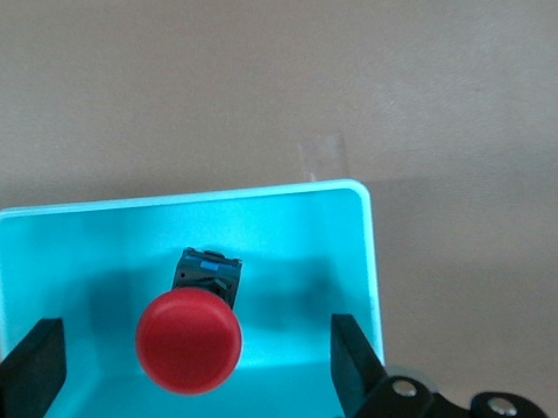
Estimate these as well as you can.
(1) Is the gap between the fingertips and the red button @ <190, 342> smaller than 2 centimetres?
Solution: Yes.
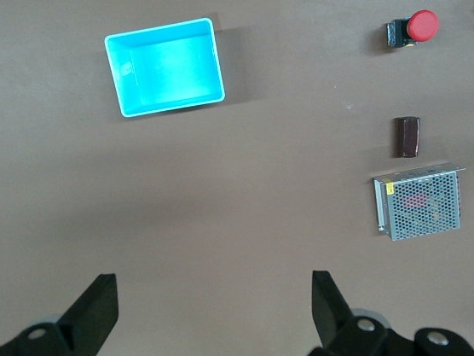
(2) Is the gap between the fingertips and the red button @ <423, 26> smaller than 30 centimetres?
Solution: No.
